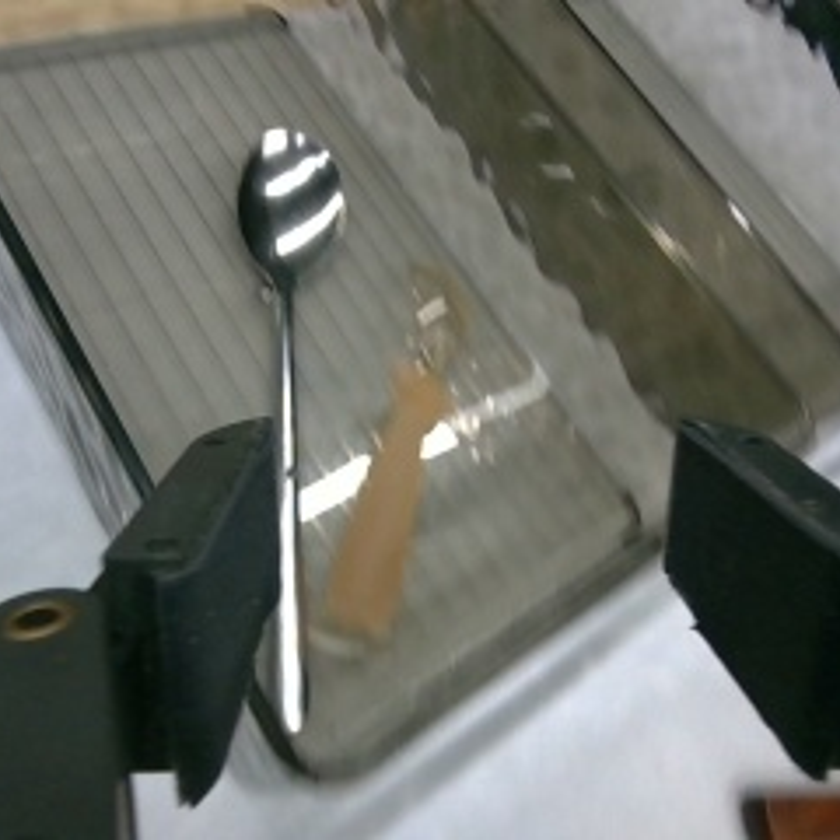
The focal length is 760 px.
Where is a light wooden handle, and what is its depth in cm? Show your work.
Position in the image: (383, 526)
Opposite edges: (354, 495), (418, 511)
Apparent span = sqrt((418 - 354)^2 + (511 - 495)^2) = 66 px
Actual span: about 2.0 cm
Depth = focal length * actual span / apparent span = 760 * 2.0 / 66 = 23.0 cm
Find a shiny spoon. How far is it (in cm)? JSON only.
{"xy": [288, 351], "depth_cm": 24.0}
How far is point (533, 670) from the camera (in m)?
0.221
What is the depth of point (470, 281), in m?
0.279
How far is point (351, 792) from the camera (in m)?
0.191
